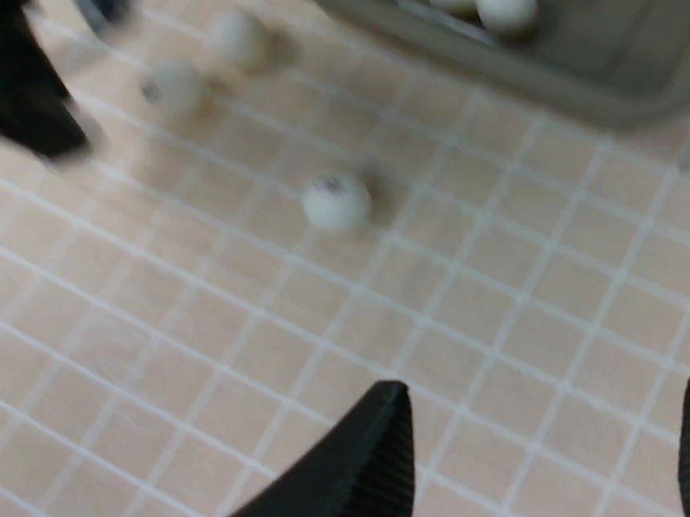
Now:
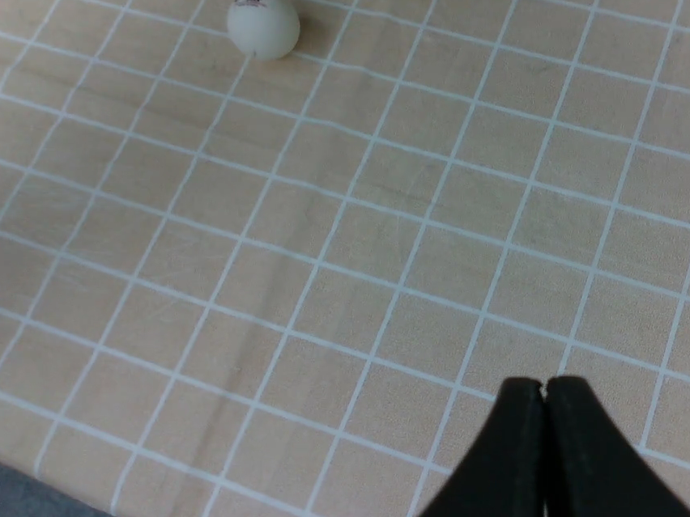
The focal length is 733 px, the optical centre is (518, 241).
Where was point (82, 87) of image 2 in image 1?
[158, 224]
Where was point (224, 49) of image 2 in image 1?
[296, 206]
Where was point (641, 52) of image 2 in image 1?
[686, 275]
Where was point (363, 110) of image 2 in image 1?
[418, 291]
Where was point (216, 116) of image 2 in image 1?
[281, 274]
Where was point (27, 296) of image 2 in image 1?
[87, 429]
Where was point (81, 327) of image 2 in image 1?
[135, 469]
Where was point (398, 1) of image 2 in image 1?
[464, 183]
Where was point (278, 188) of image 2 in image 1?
[330, 358]
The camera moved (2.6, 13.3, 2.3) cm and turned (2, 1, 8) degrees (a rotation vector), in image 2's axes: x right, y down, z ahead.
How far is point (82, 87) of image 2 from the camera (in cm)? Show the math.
Match in image 1: (158, 224)
Lens distortion: small
Without the rotation = (158, 224) rotated by (-2, -1, -8) degrees = (145, 301)
Disparity in y = 301 - 87 = 214 px
Pixels from centre = 301 - 241 = 60 px
Depth = (focal length · move down - pixels from centre · move ahead) / disparity = (733 · 13.3 - 60 · 2.3) / 214 = (9748.9 - 138) / 214 = 9610.9 / 214 = 44.9 cm
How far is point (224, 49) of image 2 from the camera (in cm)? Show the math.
Match in image 1: (296, 206)
Lens distortion: small
Without the rotation = (296, 206) rotated by (-2, -1, -8) degrees = (281, 264)
Disparity in y = 264 - 49 = 215 px
Pixels from centre = 264 - 241 = 23 px
Depth = (focal length · move down - pixels from centre · move ahead) / disparity = (733 · 13.3 - 23 · 2.3) / 215 = (9748.9 - 52.9) / 215 = 9696 / 215 = 45.1 cm
